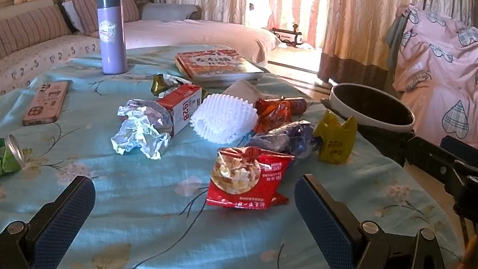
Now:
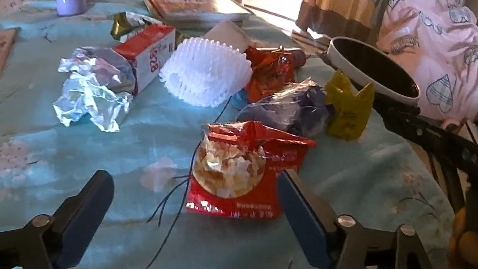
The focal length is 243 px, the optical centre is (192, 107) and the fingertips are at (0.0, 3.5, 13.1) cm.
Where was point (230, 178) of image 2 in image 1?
[235, 182]
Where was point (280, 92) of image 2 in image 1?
[276, 128]
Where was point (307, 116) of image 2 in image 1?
[295, 144]
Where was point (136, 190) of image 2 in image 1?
[172, 195]
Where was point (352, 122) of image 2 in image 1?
[338, 149]
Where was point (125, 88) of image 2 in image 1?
[166, 130]
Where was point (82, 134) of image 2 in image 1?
[132, 161]
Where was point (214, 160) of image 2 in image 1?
[225, 170]
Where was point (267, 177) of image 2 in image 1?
[261, 181]
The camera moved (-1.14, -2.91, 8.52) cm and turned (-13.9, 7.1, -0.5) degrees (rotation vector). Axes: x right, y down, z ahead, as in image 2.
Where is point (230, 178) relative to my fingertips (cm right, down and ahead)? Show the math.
Match in image 1: (235, 182)
Lens distortion: small
Corrected for the turn = (235, 182) rotated by (13.9, -7.1, 0.5) degrees = (203, 120)
Disparity in y = 120 − 178 = -58 px
Pixels from centre = 120 − 107 = 13 px
Depth = (focal length × move down − pixels from centre × move ahead) ÷ disparity = (243 × (-2.91) − 13 × 8.52) ÷ (-58) = (-707.13 − 110.76) ÷ (-58) = -817.89 ÷ (-58) = 14.1 cm
Right of the camera ≈ 2.3 cm
Down from the camera ≈ 4.3 cm
From the fingertips = (right, down, depth) − fingertips = (2.3, 4.3, 14.1) − (0.0, 3.5, 13.1) = (2.3, 0.8, 1.0) cm
Would the fingertips close on that exact spot? maybe
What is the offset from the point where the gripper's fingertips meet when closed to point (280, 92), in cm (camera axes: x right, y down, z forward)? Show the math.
Match in image 1: (276, 128)
Lens distortion: small
Corrected for the turn = (276, 128) rotated by (13.9, -7.1, 0.5) degrees = (244, 69)
Disparity in x = 244 − 280 = -36 px
Pixels from centre = 244 − 192 = 52 px
Depth = (focal length × move right − pixels from centre × move ahead) ÷ disparity = (243 × (-1.14) − 52 × 8.52) ÷ (-36) = (-277.02 − 443.04) ÷ (-36) = -720.06 ÷ (-36) = 20.0 cm
Right of the camera ≈ 7.6 cm
Down from the camera ≈ -1.3 cm
From the fingertips = (right, down, depth) − fingertips = (7.6, -1.3, 20.0) − (0.0, 3.5, 13.1) = (7.6, -4.8, 6.9) cm
Would the fingertips close on that exact spot? no
